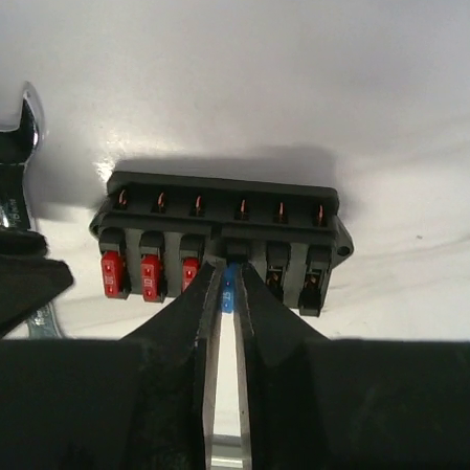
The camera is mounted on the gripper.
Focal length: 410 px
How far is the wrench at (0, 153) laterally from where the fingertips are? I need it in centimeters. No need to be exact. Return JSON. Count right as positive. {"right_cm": -9}
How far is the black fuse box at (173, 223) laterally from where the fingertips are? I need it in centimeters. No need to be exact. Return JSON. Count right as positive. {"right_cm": -2}
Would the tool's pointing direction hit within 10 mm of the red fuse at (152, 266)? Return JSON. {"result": false}
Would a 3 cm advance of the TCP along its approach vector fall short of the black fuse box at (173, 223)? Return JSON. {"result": false}
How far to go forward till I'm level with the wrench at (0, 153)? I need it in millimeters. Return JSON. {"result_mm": 42}
